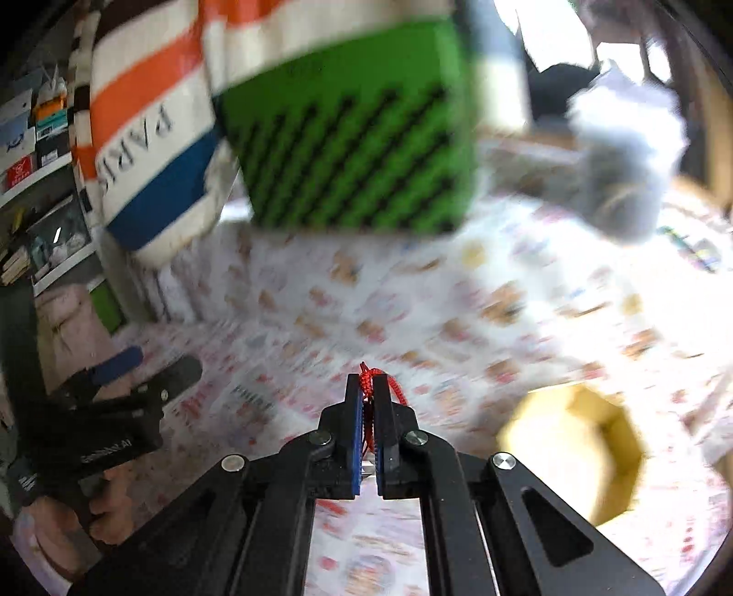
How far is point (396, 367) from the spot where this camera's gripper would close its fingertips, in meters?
0.14

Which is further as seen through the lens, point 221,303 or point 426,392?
point 221,303

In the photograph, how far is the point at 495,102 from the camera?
137 mm

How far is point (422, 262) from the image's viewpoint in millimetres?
203

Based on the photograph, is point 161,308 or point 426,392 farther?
point 161,308

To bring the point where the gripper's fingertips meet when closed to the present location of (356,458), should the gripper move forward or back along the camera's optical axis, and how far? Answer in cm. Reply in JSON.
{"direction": "back", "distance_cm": 5.4}

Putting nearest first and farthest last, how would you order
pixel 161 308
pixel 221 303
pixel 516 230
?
pixel 516 230 < pixel 221 303 < pixel 161 308

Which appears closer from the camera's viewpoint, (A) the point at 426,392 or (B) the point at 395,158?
(B) the point at 395,158

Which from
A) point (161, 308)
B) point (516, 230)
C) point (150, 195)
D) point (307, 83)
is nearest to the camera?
point (307, 83)

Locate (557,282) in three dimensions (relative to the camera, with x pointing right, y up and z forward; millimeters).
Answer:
(131, 19, 160)

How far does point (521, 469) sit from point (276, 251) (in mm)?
263

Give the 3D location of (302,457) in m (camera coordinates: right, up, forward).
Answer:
(-0.018, -0.042, 0.070)

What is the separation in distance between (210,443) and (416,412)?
0.608 feet

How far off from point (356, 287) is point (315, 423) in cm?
12.2

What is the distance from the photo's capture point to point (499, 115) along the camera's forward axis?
14.2cm

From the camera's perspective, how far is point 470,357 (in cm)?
23.4

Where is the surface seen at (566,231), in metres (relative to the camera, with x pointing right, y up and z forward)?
(0.133, 0.052, 0.148)

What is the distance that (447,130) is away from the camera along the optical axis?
0.397 feet

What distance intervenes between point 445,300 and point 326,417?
5.81 inches

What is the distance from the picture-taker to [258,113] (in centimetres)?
15.4

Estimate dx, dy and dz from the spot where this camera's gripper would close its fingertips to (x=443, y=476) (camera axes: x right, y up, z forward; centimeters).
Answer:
(1.9, -0.6, -6.8)

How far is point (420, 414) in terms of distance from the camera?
0.718 ft

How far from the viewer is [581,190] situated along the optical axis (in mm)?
157

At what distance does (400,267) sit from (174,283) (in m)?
0.43

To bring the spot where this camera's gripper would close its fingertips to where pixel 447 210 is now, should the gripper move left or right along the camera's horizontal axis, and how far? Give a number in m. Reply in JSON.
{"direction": "right", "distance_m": 0.045}

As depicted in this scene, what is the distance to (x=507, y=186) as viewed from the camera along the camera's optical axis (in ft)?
0.75

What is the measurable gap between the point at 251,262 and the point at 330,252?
0.11m
